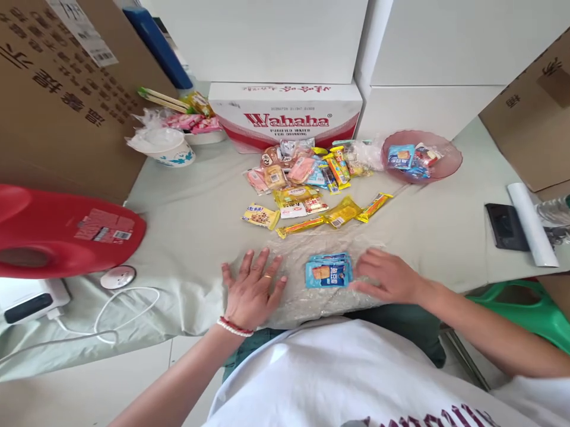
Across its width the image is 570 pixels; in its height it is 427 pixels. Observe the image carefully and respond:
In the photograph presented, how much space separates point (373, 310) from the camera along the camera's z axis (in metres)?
0.382

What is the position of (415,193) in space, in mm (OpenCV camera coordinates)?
(360, -76, 456)

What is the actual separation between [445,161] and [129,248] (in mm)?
843

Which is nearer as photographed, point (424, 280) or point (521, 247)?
point (424, 280)

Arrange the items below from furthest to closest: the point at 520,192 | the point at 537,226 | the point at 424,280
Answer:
the point at 520,192 > the point at 537,226 > the point at 424,280

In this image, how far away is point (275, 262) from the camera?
38.5 centimetres

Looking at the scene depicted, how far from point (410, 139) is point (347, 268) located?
532mm

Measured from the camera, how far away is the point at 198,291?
0.426m

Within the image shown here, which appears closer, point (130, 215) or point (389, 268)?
point (389, 268)

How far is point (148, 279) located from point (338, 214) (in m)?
0.433

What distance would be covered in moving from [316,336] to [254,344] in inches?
6.13

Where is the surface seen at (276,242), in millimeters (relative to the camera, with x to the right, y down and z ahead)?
(-16, 87, 443)

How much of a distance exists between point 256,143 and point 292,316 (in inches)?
21.54

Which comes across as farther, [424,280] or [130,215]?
[130,215]

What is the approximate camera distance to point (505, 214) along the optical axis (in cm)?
46.9

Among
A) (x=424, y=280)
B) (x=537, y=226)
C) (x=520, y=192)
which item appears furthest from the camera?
(x=520, y=192)

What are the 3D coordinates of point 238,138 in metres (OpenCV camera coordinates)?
(-0.115, -0.263, 0.539)

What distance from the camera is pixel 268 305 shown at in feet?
1.130

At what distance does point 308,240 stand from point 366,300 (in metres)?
0.203

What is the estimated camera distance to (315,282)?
391 millimetres

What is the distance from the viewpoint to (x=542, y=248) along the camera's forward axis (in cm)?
31.4

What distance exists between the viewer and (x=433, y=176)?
0.474 meters

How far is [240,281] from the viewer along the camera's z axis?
0.372 m
